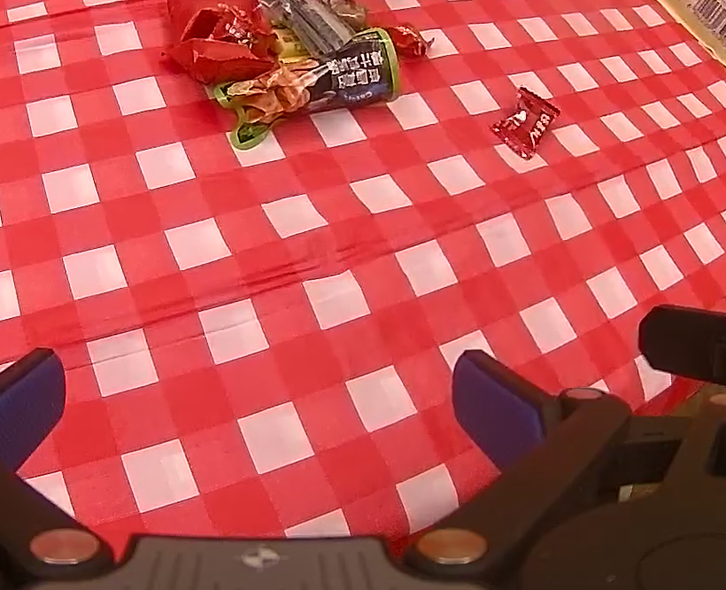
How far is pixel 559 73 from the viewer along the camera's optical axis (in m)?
0.49

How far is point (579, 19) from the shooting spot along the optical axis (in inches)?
21.15

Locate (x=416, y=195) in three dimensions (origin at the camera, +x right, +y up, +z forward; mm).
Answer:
(32, 58, 387)

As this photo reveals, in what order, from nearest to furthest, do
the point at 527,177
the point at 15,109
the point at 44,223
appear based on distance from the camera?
1. the point at 44,223
2. the point at 15,109
3. the point at 527,177

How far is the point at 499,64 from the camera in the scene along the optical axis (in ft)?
1.55

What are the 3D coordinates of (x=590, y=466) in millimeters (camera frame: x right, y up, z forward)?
(31, -23, 83)

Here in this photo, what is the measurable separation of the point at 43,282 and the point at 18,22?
0.20m

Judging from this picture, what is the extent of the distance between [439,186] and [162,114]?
173 millimetres

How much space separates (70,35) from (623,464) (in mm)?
416

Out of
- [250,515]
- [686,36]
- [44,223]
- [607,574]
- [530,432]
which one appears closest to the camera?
[607,574]

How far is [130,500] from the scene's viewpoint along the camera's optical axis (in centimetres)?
26.8

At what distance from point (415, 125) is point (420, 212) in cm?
7.4

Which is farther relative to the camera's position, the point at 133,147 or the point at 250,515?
the point at 133,147

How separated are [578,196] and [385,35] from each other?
0.536 ft

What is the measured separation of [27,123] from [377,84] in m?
0.22

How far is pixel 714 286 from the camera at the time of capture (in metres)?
0.42

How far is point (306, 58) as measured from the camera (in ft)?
1.36

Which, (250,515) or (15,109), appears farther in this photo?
(15,109)

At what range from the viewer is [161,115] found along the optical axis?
0.37m

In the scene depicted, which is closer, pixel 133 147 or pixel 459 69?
pixel 133 147

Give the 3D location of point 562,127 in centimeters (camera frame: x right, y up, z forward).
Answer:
(14.8, 11.7, 45.5)

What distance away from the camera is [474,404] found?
13.9 centimetres

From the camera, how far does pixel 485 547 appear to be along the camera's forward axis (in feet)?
0.22
